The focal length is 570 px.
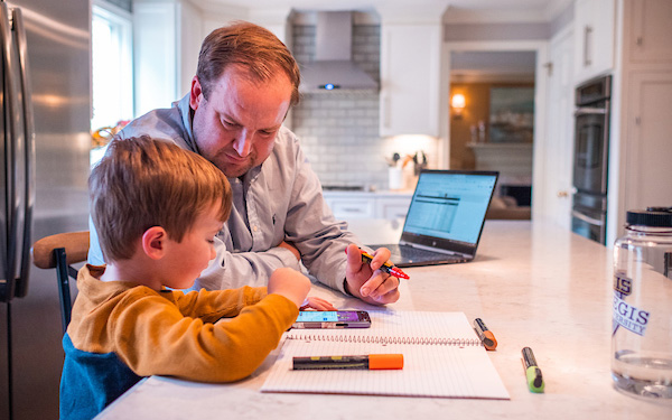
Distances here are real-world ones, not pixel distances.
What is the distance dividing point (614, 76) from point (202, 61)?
3344mm

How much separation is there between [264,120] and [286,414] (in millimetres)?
724

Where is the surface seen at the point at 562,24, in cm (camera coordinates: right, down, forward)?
(203, -166, 513)

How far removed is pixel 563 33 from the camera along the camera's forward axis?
5.03m

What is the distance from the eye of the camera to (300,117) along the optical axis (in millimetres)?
5879

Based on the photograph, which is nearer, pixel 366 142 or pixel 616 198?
pixel 616 198

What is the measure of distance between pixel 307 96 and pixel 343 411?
5.35 m

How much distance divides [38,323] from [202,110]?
133cm

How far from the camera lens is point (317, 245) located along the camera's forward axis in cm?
155

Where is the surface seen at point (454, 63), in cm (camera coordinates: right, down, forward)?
(195, -242, 947)

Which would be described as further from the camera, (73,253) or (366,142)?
(366,142)

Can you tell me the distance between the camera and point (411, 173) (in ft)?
18.7

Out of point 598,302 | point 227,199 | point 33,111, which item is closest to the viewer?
point 227,199

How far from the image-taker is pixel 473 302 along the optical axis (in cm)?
123

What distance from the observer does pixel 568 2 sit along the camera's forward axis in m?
4.88

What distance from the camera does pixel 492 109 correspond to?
11414 millimetres

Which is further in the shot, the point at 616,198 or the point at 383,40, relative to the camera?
the point at 383,40

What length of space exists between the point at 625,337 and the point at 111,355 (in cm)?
71

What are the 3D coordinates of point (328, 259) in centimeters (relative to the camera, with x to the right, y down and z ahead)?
(-2, 12, 142)

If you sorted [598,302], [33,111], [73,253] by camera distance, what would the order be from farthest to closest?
[33,111] → [73,253] → [598,302]

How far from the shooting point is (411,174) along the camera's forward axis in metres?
5.71

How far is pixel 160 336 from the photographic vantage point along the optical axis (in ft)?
2.50

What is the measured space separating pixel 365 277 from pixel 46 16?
5.41 feet
